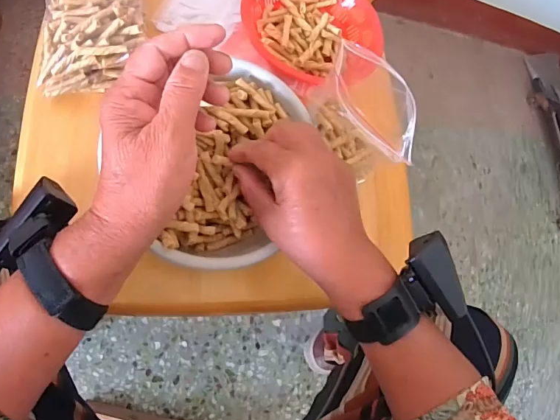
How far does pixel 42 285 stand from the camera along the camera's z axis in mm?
235

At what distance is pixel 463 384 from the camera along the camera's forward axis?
0.322 m

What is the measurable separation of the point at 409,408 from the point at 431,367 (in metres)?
0.038

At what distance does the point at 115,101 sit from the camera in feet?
0.816

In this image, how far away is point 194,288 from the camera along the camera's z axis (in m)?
0.415

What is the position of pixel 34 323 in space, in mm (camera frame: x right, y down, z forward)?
(-144, 68, 234)

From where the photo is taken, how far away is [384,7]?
1.069 metres

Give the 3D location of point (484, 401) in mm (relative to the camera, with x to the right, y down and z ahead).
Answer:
(167, 153, 315)

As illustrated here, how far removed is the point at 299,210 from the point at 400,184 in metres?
0.215

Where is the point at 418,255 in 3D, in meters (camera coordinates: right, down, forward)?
(0.106, 0.034, 0.332)

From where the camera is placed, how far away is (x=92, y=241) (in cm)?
24.4

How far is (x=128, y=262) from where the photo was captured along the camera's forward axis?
26.0 centimetres

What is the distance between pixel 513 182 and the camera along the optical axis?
1.117 metres

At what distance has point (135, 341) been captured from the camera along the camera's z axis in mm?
775

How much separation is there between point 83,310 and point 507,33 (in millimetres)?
1266

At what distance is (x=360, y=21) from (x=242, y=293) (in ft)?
1.111
